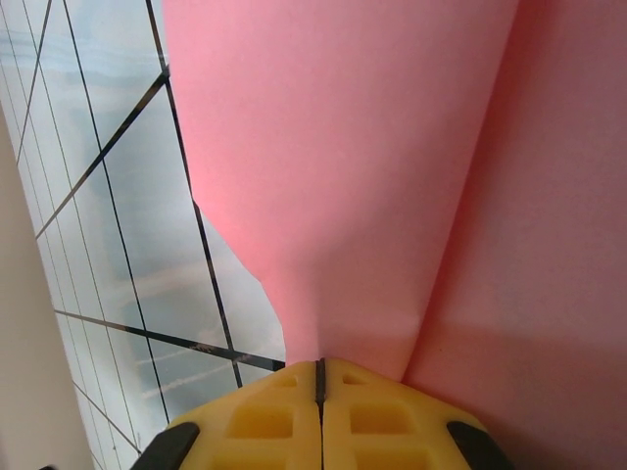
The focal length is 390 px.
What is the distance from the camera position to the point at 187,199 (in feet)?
0.454

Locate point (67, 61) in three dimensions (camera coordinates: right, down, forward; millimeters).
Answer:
(-143, -103, 222)

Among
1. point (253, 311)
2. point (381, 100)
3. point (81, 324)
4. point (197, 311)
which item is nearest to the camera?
point (381, 100)

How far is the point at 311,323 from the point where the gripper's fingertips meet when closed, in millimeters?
14

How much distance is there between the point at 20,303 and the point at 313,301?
624 mm

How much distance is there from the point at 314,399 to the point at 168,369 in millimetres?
149

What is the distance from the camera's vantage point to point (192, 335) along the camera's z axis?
0.527 feet

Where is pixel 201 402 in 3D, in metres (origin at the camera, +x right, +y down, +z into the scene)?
(-0.049, 0.072, 0.170)

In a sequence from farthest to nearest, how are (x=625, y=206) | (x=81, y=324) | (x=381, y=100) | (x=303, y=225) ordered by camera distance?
(x=81, y=324) > (x=303, y=225) > (x=381, y=100) > (x=625, y=206)

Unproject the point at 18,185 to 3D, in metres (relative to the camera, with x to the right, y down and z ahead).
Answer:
(-0.411, -0.075, 0.534)

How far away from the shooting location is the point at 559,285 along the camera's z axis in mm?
54

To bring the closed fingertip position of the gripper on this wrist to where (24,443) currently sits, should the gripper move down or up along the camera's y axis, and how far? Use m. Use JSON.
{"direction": "down", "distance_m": 0.264}

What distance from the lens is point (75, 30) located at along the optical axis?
198 mm

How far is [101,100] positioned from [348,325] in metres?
0.176

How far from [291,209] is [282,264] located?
16mm

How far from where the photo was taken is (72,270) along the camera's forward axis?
356 mm

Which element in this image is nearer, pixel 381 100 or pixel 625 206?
pixel 625 206

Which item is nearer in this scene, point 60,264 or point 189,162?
point 189,162

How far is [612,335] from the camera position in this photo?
50 millimetres

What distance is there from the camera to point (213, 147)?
0.382 ft

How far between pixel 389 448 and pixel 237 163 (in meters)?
0.080

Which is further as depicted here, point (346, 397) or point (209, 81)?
point (209, 81)

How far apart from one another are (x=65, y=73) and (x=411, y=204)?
0.826 feet

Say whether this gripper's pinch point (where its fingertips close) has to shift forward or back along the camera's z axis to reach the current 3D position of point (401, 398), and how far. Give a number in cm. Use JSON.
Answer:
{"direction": "back", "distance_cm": 2.3}

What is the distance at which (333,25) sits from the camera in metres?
0.072

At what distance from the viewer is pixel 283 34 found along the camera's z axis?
3.30 inches

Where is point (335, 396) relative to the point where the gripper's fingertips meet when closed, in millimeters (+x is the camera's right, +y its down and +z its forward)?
(2, -5, -22)
